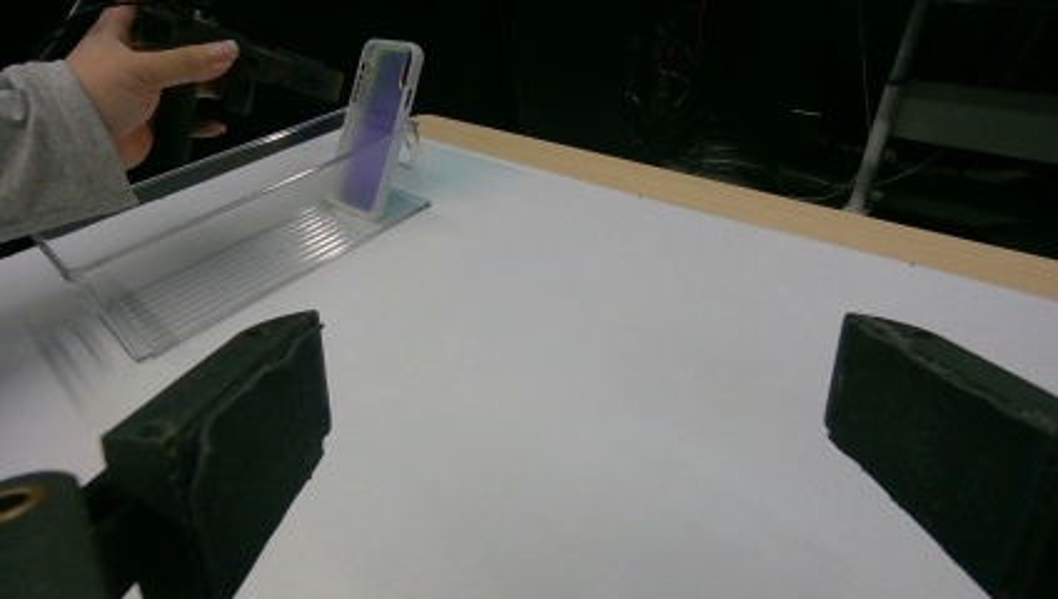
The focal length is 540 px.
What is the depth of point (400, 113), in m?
0.439
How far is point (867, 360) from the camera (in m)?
0.082
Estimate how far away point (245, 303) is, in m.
0.383
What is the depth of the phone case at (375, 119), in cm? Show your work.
Real size ~ 14.4 cm
Edges: (354, 210), (395, 40)
Size in pixels = sqrt((395 - 354)**2 + (210 - 40)**2) = 175 px
Distance from the camera = focal length * real size / size in pixels = 540 * 14.4 / 175 = 44.4 cm
